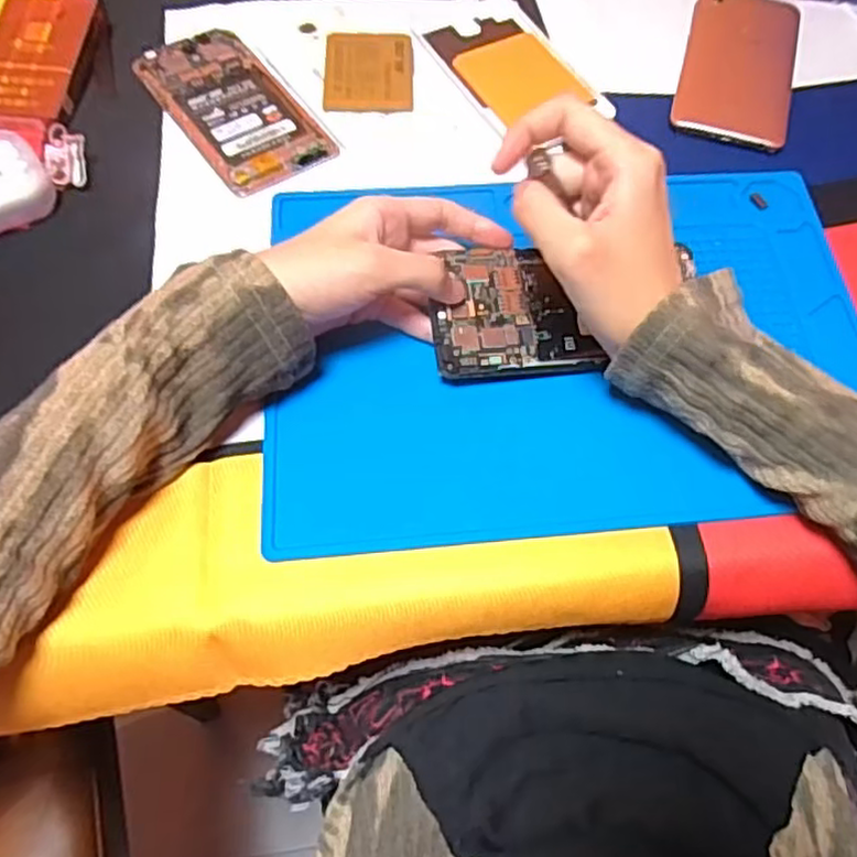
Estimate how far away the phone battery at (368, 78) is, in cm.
47.5
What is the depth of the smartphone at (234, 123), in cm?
45.8
